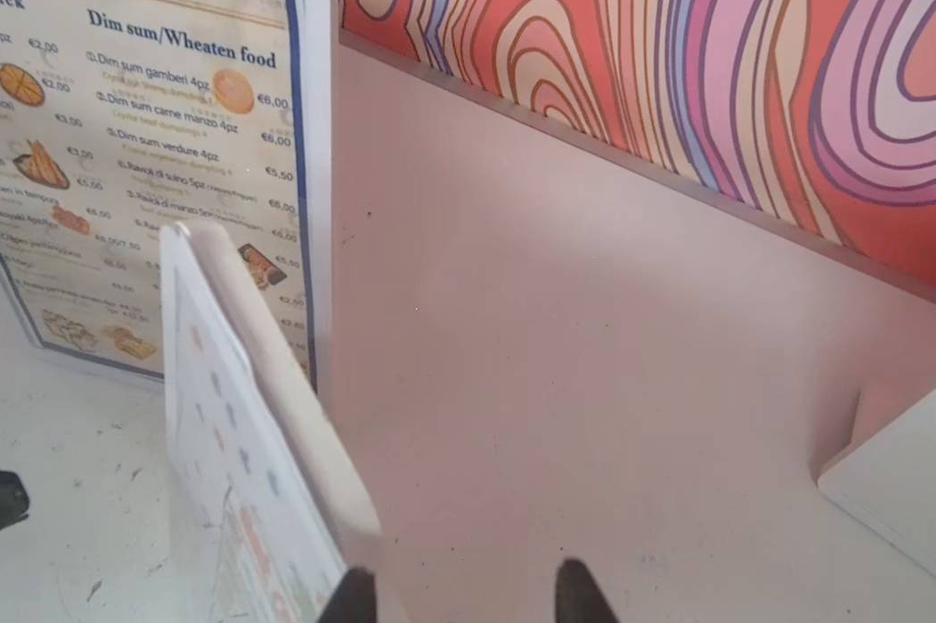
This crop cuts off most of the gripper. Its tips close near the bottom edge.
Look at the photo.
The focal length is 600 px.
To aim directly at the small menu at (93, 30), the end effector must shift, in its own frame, up.
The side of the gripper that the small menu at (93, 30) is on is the left.
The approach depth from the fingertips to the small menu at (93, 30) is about 20.6cm.
